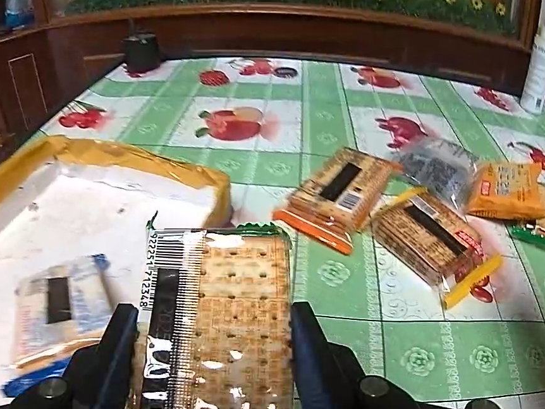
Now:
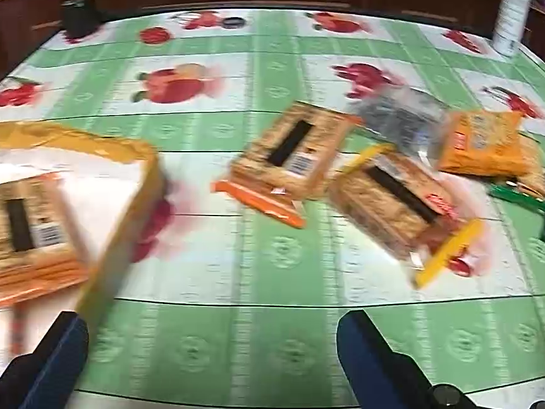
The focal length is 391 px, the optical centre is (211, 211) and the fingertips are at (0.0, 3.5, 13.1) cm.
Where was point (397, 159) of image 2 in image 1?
[431, 201]
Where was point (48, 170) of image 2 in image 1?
[121, 188]
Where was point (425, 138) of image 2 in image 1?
[456, 184]
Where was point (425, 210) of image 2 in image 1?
[454, 243]
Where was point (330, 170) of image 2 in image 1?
[373, 207]
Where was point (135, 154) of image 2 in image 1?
[207, 180]
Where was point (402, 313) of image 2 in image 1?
[432, 329]
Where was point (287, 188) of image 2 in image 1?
[337, 219]
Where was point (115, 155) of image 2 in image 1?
[187, 180]
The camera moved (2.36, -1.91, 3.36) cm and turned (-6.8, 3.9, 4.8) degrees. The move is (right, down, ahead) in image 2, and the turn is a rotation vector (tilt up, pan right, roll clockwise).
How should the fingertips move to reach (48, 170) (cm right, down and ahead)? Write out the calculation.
Match in image 1: (121, 188)
Lens distortion: too large to triangulate
Estimated depth ≈ 29.1 cm
Right of the camera ≈ -12.9 cm
Down from the camera ≈ -3.2 cm
From the fingertips = (right, down, depth) - fingertips = (-12.9, -3.2, 29.1) - (0.0, 3.5, 13.1) = (-12.9, -6.7, 16.0) cm
Between the fingers? no
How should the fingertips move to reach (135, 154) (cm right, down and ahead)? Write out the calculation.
Match in image 1: (207, 180)
Lens distortion: small
Corrected for the turn = (207, 180) rotated by (6.8, -3.9, -4.8) degrees = (175, 134)
Shift in x = 175 - 135 = 40 px
Pixels from centre = 175 - 211 = -36 px
Depth = (focal length · move right - pixels from centre · move ahead) / shift = (391 · 2.36 - (-36) · 3.36) / 40 = (922.76 - (-120.96)) / 40 = 1043.72 / 40 = 26.1 cm
Right of the camera = (x - centre x) · depth / focal length = (135 - 211) · 26.1 / 391 = -5.1 cm
Down from the camera = (y - centre y) · depth / focal length = (154 - 211) · 26.1 / 391 = -3.8 cm
From the fingertips = (right, down, depth) - fingertips = (-5.1, -3.8, 26.1) - (0.0, 3.5, 13.1) = (-5.1, -7.3, 13.0) cm
Between the fingers? no
